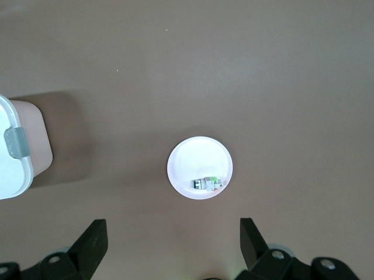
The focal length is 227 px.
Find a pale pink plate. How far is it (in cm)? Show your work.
Position in the image: (187, 157)
Opposite edges: (166, 168), (232, 168)
Size in the image = 232 − 166 = 66 px
Actual size ≈ 18.6 cm
Distance = focal length × actual size ÷ size in the image = 227 × 18.6 ÷ 66 = 64.0 cm
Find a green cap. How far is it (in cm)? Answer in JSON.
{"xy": [208, 183], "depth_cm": 64.5}
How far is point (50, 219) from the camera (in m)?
0.674
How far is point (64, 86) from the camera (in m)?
0.609
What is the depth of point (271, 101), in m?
0.628
